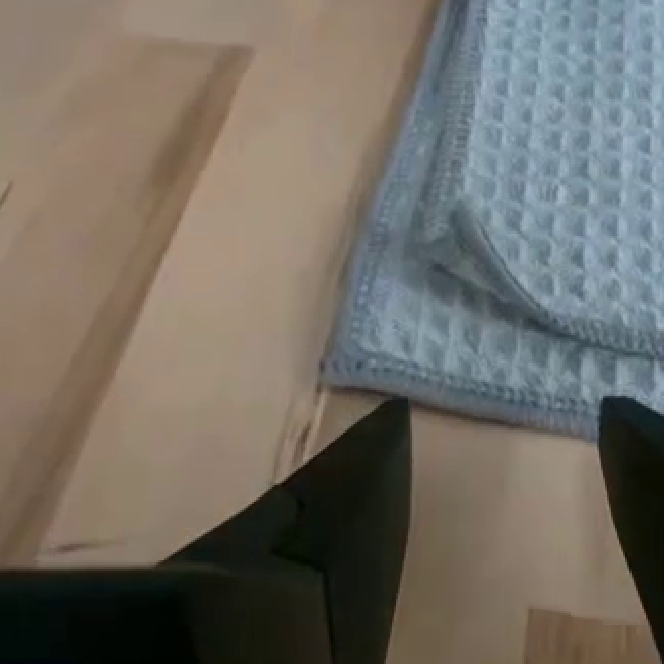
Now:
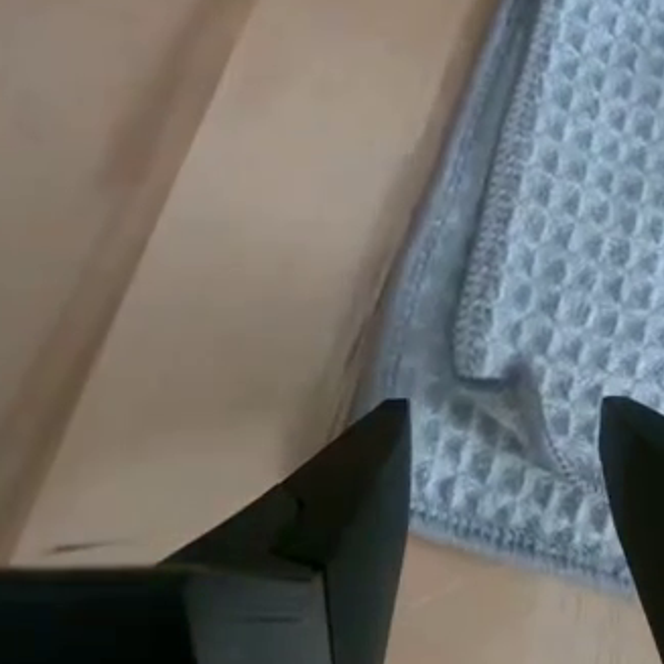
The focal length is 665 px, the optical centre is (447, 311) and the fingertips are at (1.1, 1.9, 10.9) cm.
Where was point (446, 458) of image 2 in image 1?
[432, 329]
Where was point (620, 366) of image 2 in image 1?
[599, 230]
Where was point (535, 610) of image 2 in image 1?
[546, 467]
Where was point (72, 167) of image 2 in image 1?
[127, 184]
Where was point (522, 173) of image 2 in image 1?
[475, 102]
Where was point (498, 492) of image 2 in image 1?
[492, 357]
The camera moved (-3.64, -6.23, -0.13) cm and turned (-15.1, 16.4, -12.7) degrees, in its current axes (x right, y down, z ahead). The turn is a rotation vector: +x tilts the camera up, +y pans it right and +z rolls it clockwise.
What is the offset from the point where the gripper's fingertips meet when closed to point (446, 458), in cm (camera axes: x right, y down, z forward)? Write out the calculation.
In image 1: (432, 329)
Lens distortion: small
With the camera's turn undone = (432, 329) rotated by (15.1, -16.4, 12.7) degrees = (249, 121)
Shift in y = 121 - 458 = -337 px
Pixels from centre = 121 - 311 = -190 px
Depth = (focal length · move down - pixels from centre · move ahead) / shift = (665 · (-6.23) - (-190) · (-0.13)) / (-337) = (-4142.95 - 24.7) / (-337) = -4167.65 / (-337) = 12.4 cm
Right of the camera = (x - centre x) · depth / focal length = (446 - 447) · 12.4 / 665 = 0.0 cm
Down from the camera = (y - centre y) · depth / focal length = (458 - 311) · 12.4 / 665 = 2.7 cm
From the fingertips = (right, down, depth) - fingertips = (0.0, 2.7, 12.4) - (1.1, 1.9, 10.9) = (-1.1, 0.8, 1.5) cm
Is that point where the fingertips would close? maybe
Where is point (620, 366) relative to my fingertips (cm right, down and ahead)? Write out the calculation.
In image 1: (599, 230)
Lens distortion: small
With the camera's turn undone = (599, 230) rotated by (15.1, -16.4, 12.7) degrees = (445, 64)
Shift in y = 64 - 366 = -302 px
Pixels from centre = 64 - 311 = -247 px
Depth = (focal length · move down - pixels from centre · move ahead) / shift = (665 · (-6.23) - (-247) · (-0.13)) / (-302) = (-4142.95 - 32.11) / (-302) = -4175.06 / (-302) = 13.8 cm
Right of the camera = (x - centre x) · depth / focal length = (620 - 447) · 13.8 / 665 = 3.6 cm
Down from the camera = (y - centre y) · depth / focal length = (366 - 311) · 13.8 / 665 = 1.1 cm
From the fingertips = (right, down, depth) - fingertips = (3.6, 1.1, 13.8) - (1.1, 1.9, 10.9) = (2.5, -0.8, 2.9) cm
Is that point where the fingertips would close? no
